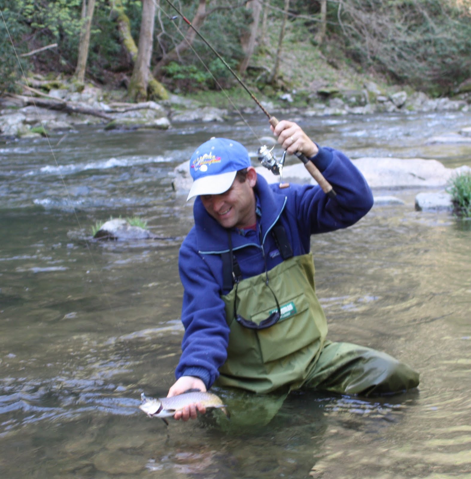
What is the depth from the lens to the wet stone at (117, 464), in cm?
241.6
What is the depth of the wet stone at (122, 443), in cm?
260.5
